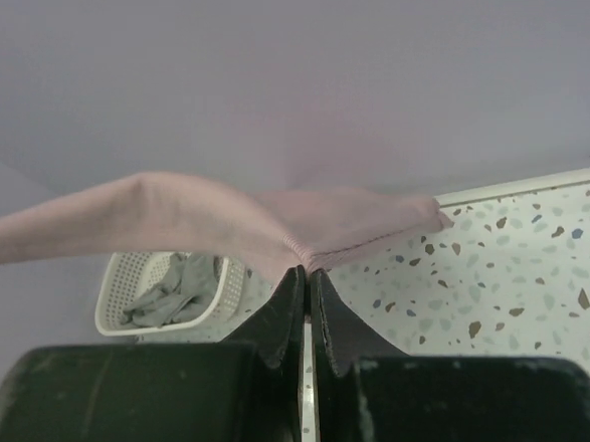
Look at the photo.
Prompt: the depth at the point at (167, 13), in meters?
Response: 0.430 m

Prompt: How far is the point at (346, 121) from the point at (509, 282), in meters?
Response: 0.317 m

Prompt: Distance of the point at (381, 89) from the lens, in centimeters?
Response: 48.1 cm

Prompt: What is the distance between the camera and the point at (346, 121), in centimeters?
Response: 53.7 cm

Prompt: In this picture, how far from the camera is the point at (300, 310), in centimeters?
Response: 9.9 cm

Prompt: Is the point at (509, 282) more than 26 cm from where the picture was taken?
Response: Yes

